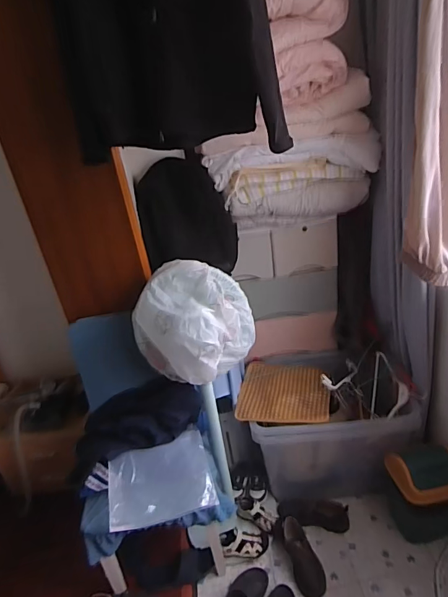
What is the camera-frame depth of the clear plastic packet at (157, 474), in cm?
140.4
